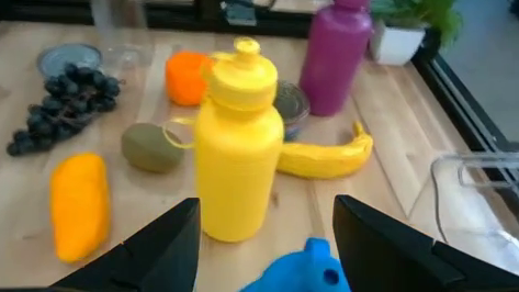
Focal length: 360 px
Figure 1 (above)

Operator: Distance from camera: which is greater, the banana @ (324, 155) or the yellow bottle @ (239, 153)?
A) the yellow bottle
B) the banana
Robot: B)
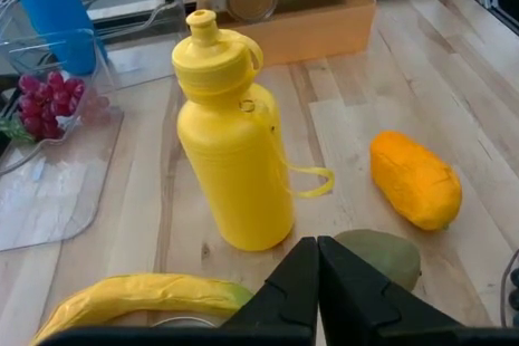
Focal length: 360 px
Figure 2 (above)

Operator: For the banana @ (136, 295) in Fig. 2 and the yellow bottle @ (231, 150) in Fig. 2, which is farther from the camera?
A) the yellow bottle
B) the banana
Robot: B)
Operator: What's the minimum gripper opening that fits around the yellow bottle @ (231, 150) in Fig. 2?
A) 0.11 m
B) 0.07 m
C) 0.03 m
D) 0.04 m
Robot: B)
